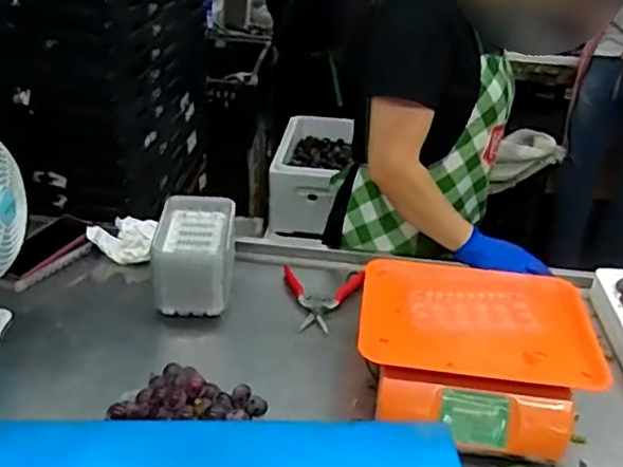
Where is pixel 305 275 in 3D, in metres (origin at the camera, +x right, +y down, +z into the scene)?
(-0.011, 0.074, 1.171)

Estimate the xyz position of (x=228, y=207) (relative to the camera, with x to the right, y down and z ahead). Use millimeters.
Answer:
(-141, -44, 1129)

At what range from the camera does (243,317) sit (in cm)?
106.4

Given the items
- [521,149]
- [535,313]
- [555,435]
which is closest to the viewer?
[555,435]

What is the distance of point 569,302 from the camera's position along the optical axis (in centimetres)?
91.8

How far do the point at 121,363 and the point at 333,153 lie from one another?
4.113ft

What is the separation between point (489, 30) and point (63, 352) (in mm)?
2217

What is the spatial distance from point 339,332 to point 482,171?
1.376 feet

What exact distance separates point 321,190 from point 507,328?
3.312ft

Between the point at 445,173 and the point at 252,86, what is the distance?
4.250ft

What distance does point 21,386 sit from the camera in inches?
37.57

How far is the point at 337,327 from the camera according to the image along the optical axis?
1.05 m

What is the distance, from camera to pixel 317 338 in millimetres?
1031

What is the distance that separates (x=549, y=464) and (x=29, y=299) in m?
0.81

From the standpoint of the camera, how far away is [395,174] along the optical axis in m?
1.13

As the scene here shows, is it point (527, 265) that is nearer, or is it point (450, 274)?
point (450, 274)

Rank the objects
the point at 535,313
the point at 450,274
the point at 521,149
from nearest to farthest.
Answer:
the point at 535,313
the point at 450,274
the point at 521,149

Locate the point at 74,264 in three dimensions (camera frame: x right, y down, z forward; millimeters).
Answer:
(-424, 56, 1180)

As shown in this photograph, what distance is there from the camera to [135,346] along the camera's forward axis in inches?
38.24

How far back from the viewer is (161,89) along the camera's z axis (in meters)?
1.35

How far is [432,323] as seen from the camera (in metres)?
0.88

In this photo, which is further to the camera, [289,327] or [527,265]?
[527,265]
